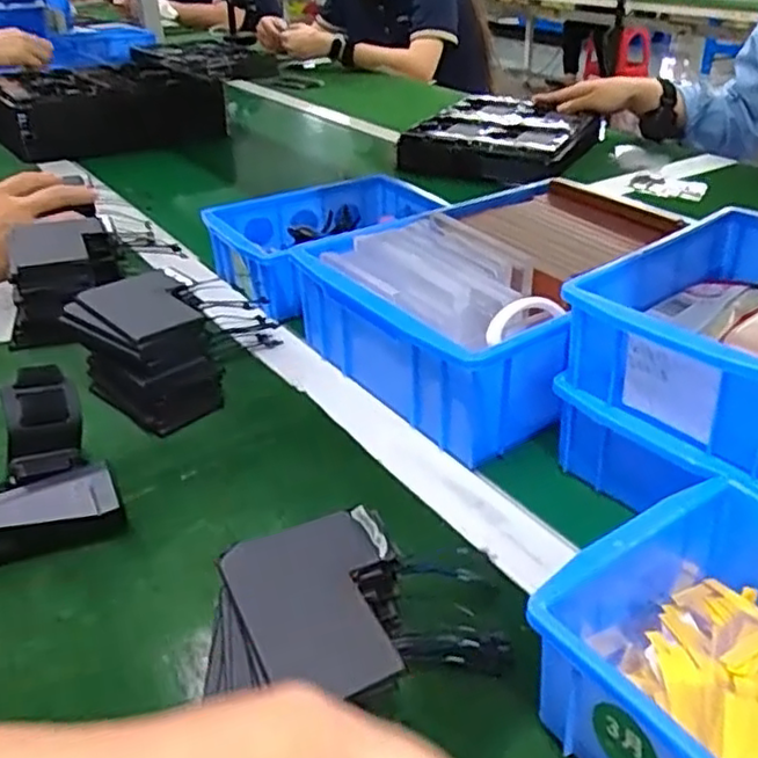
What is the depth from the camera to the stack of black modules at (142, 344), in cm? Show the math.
Opposite edges: (113, 282), (176, 431)
Real size across the line of sight: about 10.7 cm
Size in pixels = sqrt((176 - 113)^2 + (431 - 282)^2) = 162 px
Focal length: about 740 px
Distance = focal length * real size / size in pixels = 740 * 10.7 / 162 = 48.9 cm
